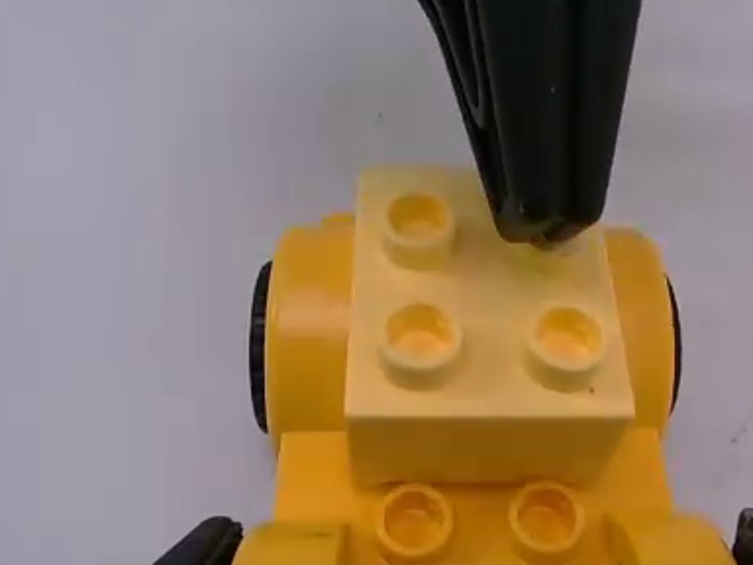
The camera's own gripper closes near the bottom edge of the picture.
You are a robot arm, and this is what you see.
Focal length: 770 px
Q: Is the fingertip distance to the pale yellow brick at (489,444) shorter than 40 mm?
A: Yes
